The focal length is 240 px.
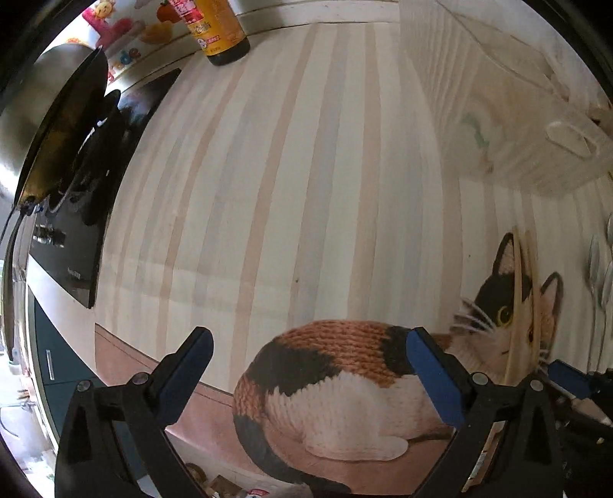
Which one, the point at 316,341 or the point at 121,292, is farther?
the point at 121,292

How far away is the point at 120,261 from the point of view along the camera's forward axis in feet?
0.567

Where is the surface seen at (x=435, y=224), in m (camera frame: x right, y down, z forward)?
(0.081, -0.026, 0.136)

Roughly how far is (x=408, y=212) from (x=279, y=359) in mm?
124

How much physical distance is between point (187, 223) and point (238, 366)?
113mm

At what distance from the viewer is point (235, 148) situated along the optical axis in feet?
0.561

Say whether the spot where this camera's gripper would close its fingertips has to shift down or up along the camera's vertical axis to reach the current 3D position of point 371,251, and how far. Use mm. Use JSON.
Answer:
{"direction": "up", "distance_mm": 42}

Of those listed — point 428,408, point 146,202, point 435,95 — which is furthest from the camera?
point 146,202

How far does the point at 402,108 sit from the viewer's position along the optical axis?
0.154 meters

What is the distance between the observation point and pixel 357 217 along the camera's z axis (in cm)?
14.5

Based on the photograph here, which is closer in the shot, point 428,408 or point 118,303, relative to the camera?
point 428,408

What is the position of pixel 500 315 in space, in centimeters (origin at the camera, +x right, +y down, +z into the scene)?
(12.8, 3.5, 11.8)

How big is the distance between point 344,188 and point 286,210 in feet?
0.135

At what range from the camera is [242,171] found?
165 mm

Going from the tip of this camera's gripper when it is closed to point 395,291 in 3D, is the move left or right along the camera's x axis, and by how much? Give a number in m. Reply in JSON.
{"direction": "right", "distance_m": 0.050}

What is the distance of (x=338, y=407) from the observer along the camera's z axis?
126 millimetres

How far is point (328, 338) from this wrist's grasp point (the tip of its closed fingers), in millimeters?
15

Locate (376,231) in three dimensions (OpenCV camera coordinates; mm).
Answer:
(41, -20, 142)

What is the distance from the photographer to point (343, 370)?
5.11 inches

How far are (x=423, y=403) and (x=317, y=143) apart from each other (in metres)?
0.194

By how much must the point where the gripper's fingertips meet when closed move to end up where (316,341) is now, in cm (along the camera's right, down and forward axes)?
(0.3, 1.2, 0.5)

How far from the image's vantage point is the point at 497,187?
131 mm

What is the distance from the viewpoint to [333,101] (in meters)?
0.165

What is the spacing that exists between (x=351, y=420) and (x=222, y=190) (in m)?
0.186

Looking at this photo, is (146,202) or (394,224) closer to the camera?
(394,224)

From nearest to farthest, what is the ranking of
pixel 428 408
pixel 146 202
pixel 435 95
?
1. pixel 428 408
2. pixel 435 95
3. pixel 146 202

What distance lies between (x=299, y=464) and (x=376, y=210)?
0.601 ft
